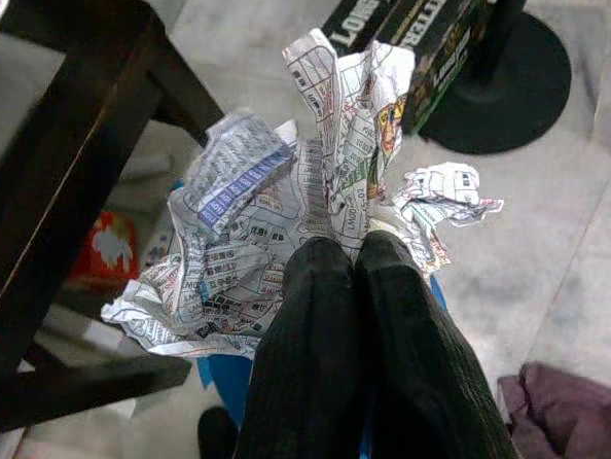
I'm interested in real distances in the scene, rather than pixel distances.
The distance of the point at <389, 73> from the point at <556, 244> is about 25.2in.
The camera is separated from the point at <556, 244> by 24.2in.
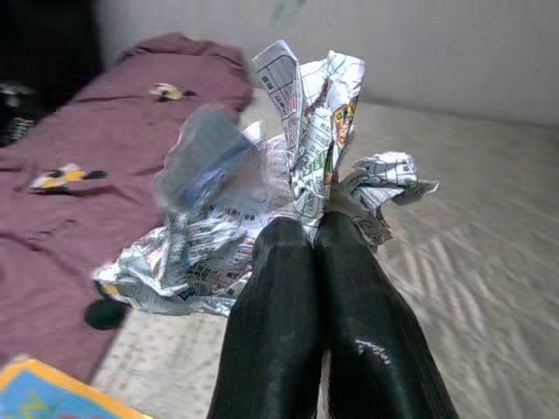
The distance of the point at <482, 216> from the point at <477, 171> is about 8.1in.
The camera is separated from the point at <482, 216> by 30.0in.
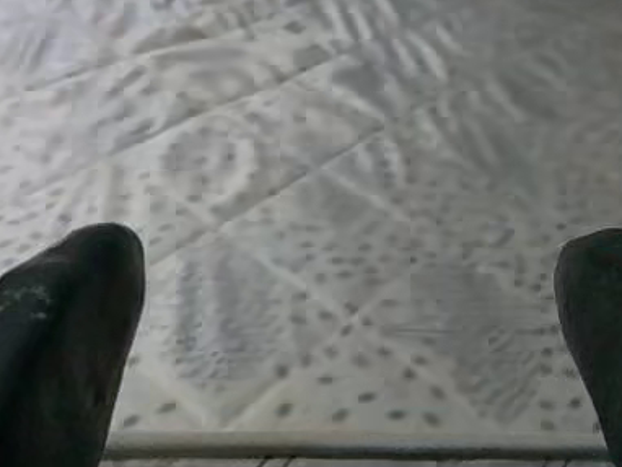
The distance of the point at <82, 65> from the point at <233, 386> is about 12.0in.
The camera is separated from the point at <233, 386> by 12.3in.
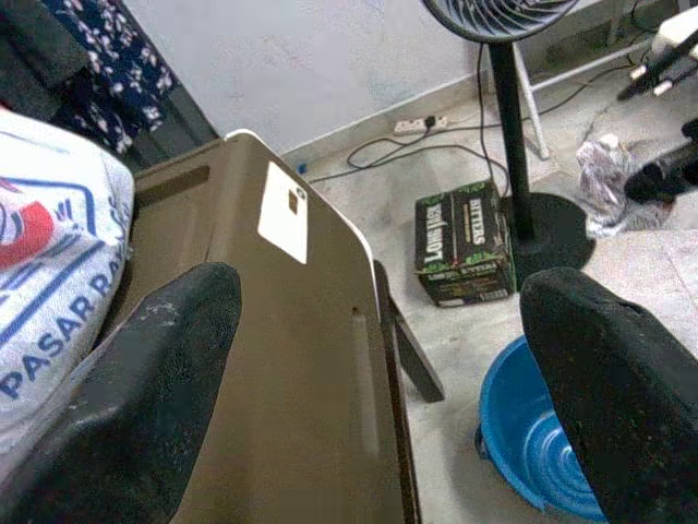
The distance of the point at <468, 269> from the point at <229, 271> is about 32.1in.
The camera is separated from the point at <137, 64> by 38.3in.
